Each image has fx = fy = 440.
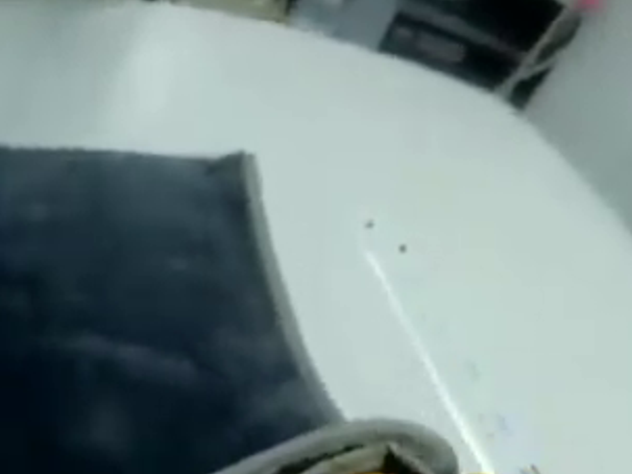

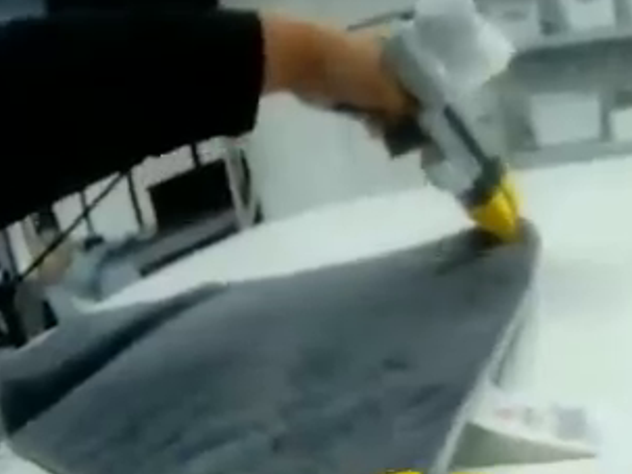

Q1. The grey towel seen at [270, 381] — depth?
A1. 23.1 cm

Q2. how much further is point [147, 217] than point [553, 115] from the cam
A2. 265.4 cm

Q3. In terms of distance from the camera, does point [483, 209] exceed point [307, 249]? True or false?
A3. False

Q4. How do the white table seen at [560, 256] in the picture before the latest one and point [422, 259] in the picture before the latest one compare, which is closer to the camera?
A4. Point [422, 259] in the picture before the latest one

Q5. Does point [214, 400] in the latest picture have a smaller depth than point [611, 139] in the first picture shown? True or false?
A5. True

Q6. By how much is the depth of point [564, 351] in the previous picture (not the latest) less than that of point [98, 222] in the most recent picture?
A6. 471.2 cm

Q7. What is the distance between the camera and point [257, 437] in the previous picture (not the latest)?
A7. 18.8 cm

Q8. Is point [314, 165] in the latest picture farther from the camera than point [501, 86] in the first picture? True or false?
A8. True

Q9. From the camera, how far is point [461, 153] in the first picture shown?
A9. 56.4 cm

